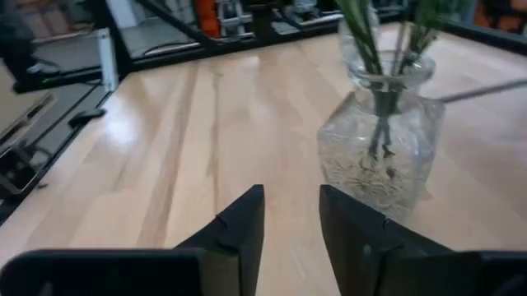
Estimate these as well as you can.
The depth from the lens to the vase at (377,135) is 6.2in.
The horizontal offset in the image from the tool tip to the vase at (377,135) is 2.2in right.
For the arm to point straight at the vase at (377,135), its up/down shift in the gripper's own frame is 0.3in up.
